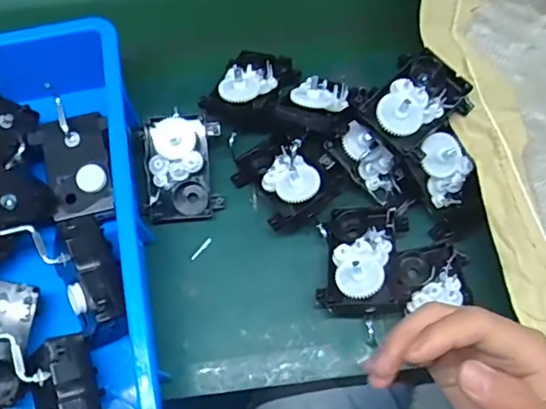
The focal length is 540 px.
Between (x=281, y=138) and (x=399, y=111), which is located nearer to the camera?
(x=399, y=111)

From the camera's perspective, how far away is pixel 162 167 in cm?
53.1

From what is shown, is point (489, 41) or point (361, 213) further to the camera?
point (489, 41)

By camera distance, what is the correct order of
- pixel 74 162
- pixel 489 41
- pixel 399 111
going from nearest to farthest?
1. pixel 399 111
2. pixel 74 162
3. pixel 489 41

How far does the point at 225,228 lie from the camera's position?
537 mm

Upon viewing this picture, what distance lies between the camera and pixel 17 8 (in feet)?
3.356

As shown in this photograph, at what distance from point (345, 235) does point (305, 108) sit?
12.9 centimetres

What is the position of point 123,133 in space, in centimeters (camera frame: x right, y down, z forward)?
(-13.2, -6.3, 47.6)

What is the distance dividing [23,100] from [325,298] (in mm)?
355

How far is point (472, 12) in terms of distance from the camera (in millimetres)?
570

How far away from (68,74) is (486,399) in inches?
17.82

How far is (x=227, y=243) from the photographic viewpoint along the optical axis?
0.533 meters

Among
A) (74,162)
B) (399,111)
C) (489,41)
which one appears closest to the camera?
(399,111)

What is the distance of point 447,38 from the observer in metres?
0.561

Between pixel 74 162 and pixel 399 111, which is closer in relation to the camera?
pixel 399 111

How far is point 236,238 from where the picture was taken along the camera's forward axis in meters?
0.534

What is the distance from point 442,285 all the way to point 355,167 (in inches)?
5.38

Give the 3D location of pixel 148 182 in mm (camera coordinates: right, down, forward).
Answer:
(-124, -22, 538)

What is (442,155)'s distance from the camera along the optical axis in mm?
497

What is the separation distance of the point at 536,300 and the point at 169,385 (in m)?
0.324

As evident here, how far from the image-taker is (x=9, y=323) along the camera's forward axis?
46.1 centimetres

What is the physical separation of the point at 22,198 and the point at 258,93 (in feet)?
0.807

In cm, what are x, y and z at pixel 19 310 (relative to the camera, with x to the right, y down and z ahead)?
(-21.9, 9.2, 46.8)
